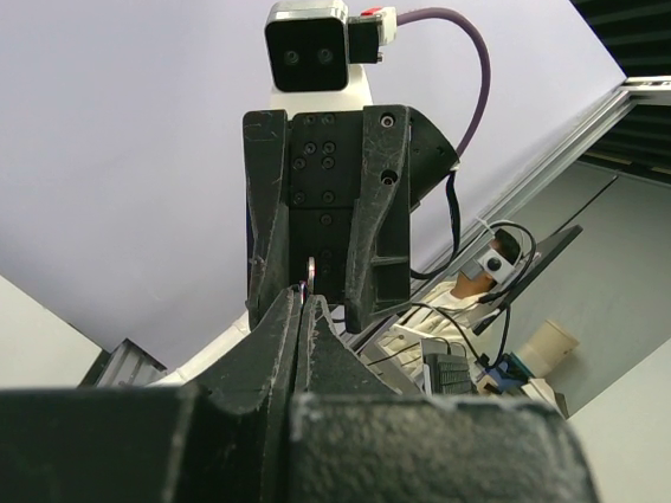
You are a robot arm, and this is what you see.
Which one is more distant from the lens: point (632, 212) or point (662, 298)? Answer in a sentence. Answer: Of the two, point (632, 212) and point (662, 298), the farther is point (632, 212).
Estimate the camera's range to point (20, 398). Answer in a sentence. Answer: Seen from the camera, point (20, 398) lies at a depth of 3.3 centimetres.
How far does point (101, 302) lie from the point of view of this shot? Answer in a sentence. Answer: The depth of point (101, 302) is 77.6 centimetres.
